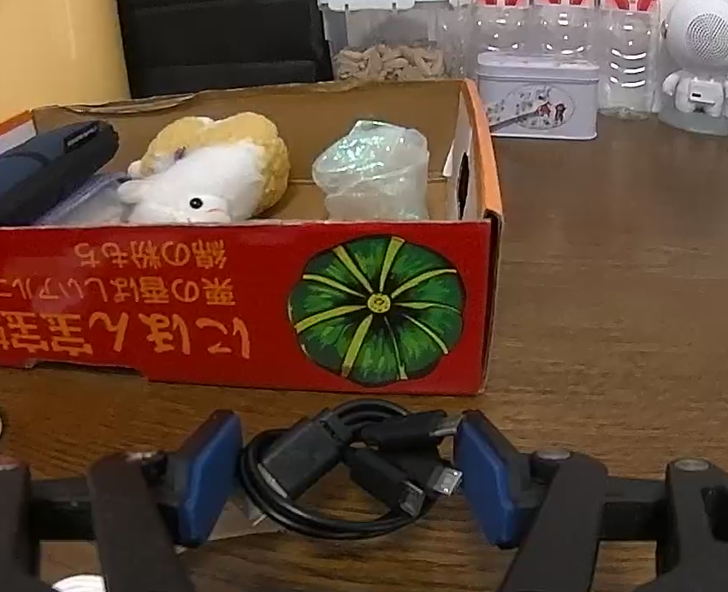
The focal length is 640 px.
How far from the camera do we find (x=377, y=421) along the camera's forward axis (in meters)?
0.157

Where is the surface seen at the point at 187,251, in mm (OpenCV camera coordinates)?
(-59, -14, 206)

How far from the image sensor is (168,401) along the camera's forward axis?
23.3 centimetres

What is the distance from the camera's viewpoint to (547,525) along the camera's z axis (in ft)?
0.247

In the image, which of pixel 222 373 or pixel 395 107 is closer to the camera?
pixel 222 373

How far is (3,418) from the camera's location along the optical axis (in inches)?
8.77

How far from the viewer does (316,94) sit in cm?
39.7

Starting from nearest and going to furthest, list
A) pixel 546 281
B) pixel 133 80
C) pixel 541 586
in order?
pixel 541 586
pixel 546 281
pixel 133 80

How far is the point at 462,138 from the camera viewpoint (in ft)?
1.154

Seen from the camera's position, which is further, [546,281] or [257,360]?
[546,281]

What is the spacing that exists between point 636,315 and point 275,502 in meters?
0.198

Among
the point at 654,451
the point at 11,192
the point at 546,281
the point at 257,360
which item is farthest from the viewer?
the point at 546,281

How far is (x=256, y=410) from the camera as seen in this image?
8.94 inches

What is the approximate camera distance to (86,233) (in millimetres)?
207

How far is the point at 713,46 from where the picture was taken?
1.614 feet

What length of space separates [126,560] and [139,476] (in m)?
0.024

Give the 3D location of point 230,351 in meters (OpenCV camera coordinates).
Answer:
(-0.049, 0.020, 0.228)

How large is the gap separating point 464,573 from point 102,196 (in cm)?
25.9

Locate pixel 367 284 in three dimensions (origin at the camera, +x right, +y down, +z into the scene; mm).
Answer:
(1, -4, 206)

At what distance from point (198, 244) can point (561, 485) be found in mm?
151

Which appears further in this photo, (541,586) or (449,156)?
(449,156)

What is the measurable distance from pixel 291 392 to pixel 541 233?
0.184 meters

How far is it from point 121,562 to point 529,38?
580 millimetres
